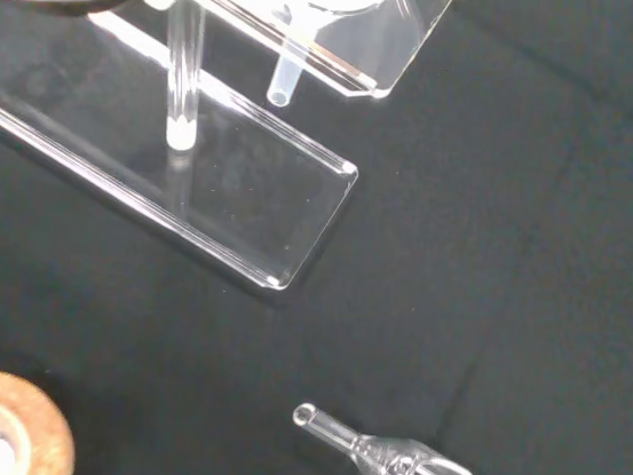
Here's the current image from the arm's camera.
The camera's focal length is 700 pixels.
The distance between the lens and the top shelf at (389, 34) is 24.1 centimeters.
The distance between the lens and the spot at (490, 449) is 39.1 centimeters.
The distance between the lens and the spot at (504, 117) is 48.0 centimeters.
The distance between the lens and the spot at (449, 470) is 36.4 centimeters.
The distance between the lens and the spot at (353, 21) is 23.8 centimeters.
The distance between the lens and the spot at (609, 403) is 41.7 centimeters.
